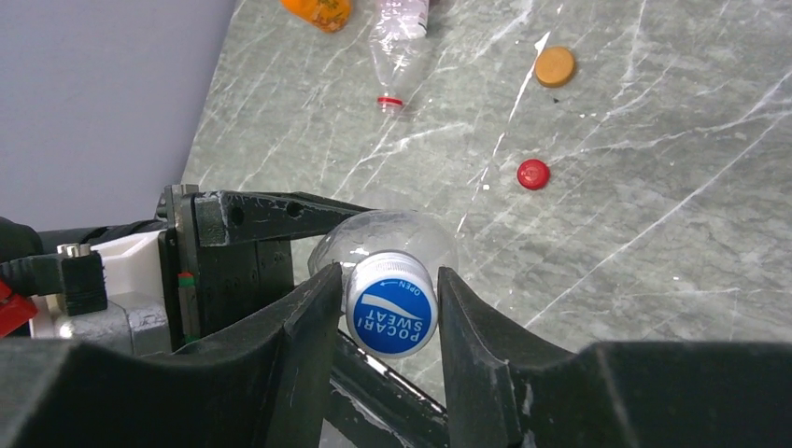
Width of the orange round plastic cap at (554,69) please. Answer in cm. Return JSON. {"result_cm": 3.9}
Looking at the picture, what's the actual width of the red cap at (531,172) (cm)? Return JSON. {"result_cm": 3.3}
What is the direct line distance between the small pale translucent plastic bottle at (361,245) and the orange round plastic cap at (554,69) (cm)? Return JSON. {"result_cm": 34.1}
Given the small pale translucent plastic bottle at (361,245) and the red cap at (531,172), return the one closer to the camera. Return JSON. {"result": "small pale translucent plastic bottle"}
